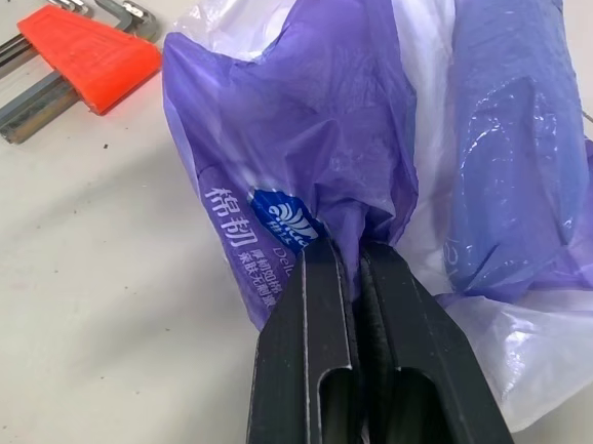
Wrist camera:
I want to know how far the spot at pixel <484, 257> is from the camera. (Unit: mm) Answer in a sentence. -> Looking through the camera, the spot at pixel <484, 257> is about 86 mm away.
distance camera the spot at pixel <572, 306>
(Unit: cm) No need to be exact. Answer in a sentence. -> From the viewpoint of this photo, the spot at pixel <572, 306> is 9 cm away.
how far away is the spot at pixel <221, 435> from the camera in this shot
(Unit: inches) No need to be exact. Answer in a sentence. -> From the lens, the spot at pixel <221, 435> is about 4 in away.
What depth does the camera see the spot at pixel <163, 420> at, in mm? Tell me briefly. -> The spot at pixel <163, 420> sits 98 mm from the camera.
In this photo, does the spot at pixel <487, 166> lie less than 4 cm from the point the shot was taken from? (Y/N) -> N
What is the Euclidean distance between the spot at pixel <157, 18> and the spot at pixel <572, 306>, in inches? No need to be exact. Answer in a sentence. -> A string stretched from the spot at pixel <157, 18> to the spot at pixel <572, 306> would measure 7 in.
